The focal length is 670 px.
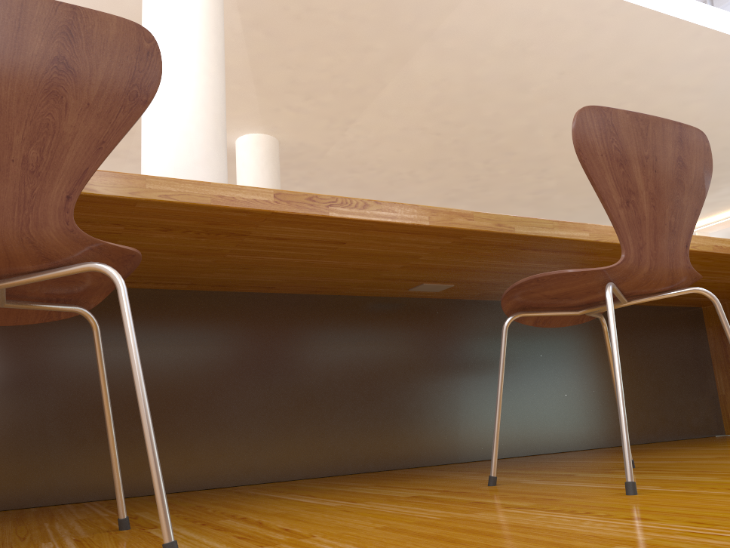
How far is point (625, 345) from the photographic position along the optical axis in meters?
2.71

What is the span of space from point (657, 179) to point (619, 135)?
0.12m

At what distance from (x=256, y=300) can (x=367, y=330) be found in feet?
1.27

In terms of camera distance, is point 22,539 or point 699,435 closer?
point 22,539

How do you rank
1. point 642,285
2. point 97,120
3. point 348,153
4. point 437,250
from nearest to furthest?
point 97,120
point 642,285
point 437,250
point 348,153

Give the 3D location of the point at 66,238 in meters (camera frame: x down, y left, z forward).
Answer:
(-0.04, 0.37, 0.84)

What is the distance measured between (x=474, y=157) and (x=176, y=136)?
467cm

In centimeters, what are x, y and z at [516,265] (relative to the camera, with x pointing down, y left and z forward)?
(-2, -44, 192)

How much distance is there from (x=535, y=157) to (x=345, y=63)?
2.88 m

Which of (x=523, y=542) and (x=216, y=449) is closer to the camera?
(x=523, y=542)

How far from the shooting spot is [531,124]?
22.1ft

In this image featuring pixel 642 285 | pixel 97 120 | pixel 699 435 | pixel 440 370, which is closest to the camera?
pixel 97 120

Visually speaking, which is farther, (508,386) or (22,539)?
(508,386)

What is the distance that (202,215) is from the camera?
51.5 inches

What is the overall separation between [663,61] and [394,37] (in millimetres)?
2341

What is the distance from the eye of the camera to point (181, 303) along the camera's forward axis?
1922mm

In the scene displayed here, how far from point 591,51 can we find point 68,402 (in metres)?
5.10

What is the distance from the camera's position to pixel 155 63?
3.01ft

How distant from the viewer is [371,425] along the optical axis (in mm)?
2107

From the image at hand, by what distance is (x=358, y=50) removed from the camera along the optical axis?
5340 millimetres

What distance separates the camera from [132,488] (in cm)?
175

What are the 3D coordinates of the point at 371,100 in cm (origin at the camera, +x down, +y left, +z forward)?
(-159, -6, 611)

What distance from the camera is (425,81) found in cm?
586
